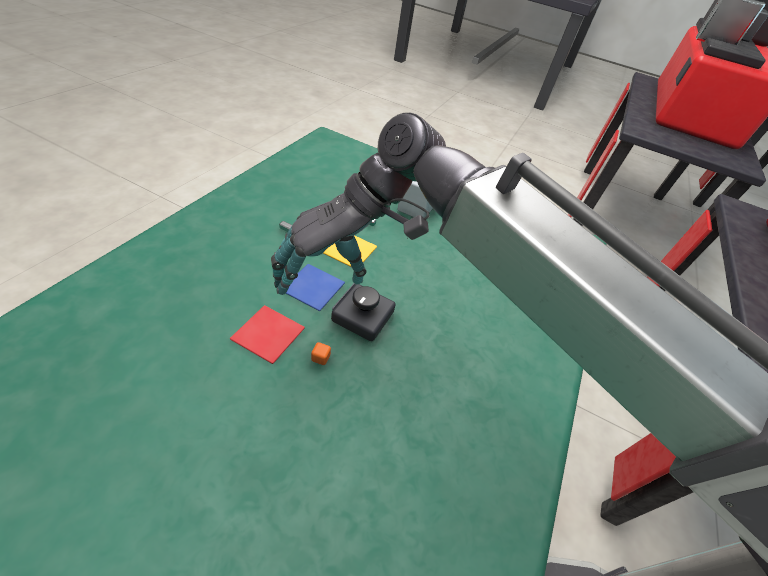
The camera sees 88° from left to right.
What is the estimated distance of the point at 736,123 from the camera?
183.3 centimetres

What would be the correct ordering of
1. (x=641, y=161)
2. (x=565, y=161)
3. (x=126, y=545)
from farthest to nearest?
(x=641, y=161)
(x=565, y=161)
(x=126, y=545)

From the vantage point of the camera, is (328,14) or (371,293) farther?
(328,14)

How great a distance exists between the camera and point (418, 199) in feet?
3.42

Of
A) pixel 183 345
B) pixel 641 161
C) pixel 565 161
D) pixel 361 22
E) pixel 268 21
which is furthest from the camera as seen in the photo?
pixel 361 22

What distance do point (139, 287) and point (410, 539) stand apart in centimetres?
67.8

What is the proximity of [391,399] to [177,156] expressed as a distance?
2363 mm

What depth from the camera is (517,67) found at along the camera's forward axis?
4628mm

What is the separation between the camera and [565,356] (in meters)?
0.84

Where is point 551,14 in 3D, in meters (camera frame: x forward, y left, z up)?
(5.408, -2.265, 3.698)

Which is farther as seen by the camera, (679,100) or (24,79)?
(24,79)

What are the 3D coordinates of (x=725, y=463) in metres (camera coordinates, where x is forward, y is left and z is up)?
(0.310, -0.265, -0.136)

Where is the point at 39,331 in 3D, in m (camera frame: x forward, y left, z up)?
(0.704, 0.606, -0.077)

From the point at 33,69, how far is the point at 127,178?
166.4 cm

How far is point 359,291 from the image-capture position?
0.79 meters

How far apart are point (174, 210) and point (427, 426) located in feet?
6.38

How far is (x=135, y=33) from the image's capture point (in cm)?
367.3

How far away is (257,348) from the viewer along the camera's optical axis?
29.04 inches

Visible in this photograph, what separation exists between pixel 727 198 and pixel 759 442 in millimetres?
1716

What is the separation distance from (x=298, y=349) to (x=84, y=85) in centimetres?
330.2

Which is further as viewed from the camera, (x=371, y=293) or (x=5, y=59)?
(x=5, y=59)

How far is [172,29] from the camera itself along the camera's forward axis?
387.6 cm

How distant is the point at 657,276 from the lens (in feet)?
1.08
